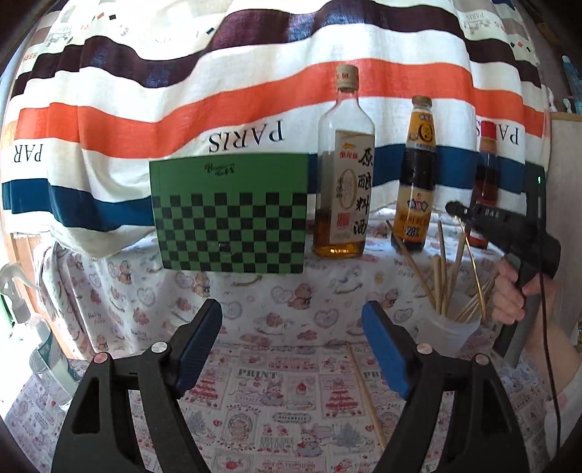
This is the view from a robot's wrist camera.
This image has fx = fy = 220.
Depth comparison between point [292, 176] and point [104, 295]: which is farther? Tell me briefly.
=> Point [104, 295], I'd say.
Depth comparison between point [350, 150] and point [325, 347]: which is farther? Tell me briefly.
=> Point [325, 347], I'd say.
In this picture, how far from the camera is point [454, 111]? Tell me briefly.
=> About 8.7 inches.
Could you tell me how far apart point [454, 111] and point [325, 347] really are? Tell me briefly.
=> I get 16.5 inches.
